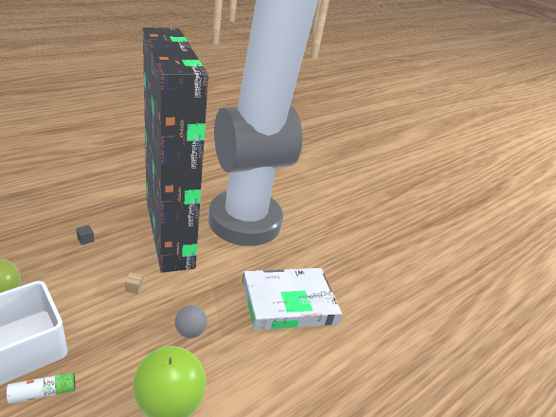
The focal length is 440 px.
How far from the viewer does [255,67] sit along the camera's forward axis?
0.598 metres

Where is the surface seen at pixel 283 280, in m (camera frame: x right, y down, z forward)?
(0.008, 0.107, 0.670)

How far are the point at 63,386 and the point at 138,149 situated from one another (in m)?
0.592

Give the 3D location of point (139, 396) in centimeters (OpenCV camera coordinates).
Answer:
(-14.5, 19.8, 45.5)

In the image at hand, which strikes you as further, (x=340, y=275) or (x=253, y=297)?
(x=340, y=275)

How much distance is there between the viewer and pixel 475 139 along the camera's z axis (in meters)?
1.275

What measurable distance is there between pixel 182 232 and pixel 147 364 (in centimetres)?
21.8

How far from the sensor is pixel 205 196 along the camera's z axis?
33.72 inches

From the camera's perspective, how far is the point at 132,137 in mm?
1002

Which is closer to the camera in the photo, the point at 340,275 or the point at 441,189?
the point at 340,275

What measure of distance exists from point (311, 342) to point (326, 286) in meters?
0.093

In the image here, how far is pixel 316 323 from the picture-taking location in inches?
25.06

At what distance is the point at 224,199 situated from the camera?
79.8cm

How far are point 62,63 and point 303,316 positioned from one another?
1.149 meters

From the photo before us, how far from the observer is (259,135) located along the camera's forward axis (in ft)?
2.152

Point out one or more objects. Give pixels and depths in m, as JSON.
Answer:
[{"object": "cube", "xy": [85, 234], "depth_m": 0.684}, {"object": "battery", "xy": [41, 388], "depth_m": 0.472}, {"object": "ball", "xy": [190, 321], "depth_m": 0.561}]

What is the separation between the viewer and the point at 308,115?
1.253 m

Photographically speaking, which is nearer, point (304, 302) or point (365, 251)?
point (304, 302)
